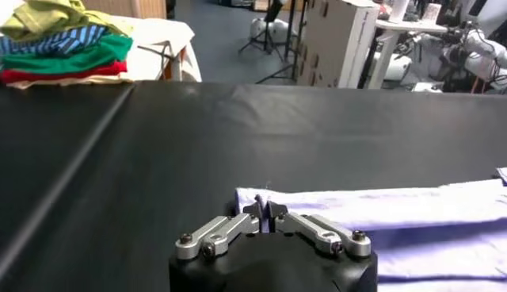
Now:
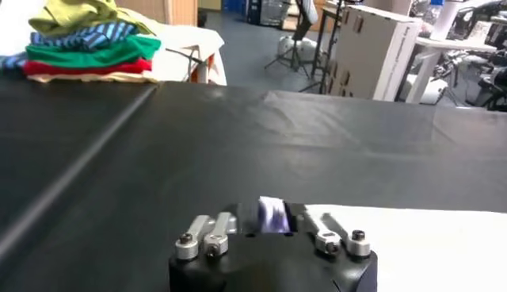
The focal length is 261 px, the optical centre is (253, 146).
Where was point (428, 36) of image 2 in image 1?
[386, 19]
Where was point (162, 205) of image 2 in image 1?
[151, 191]
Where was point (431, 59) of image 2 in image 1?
[390, 41]
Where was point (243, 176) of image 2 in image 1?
[216, 163]
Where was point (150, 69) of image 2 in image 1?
[125, 70]
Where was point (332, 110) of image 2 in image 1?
[295, 101]
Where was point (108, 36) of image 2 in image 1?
[82, 41]
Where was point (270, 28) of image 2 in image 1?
[242, 9]
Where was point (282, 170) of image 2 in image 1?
[248, 156]
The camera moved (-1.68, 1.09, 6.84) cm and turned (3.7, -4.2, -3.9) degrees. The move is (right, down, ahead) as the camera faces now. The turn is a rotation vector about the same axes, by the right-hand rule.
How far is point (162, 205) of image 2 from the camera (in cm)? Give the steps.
Same point in image 1: (151, 191)
Lens distortion: small
With the camera's turn undone = (151, 191) rotated by (-3.7, 4.2, 3.9) degrees = (168, 201)
Parallax in x = 168 − 162 = 6 px, too small to triangulate
Estimated depth ≈ 26.1 cm
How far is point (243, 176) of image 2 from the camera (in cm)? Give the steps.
Same point in image 1: (216, 163)
Lens distortion: small
With the camera's turn undone = (216, 163) rotated by (-3.7, 4.2, 3.9) degrees = (234, 178)
Parallax in x = 234 − 243 = -9 px, too small to triangulate
Estimated depth ≈ 30.6 cm
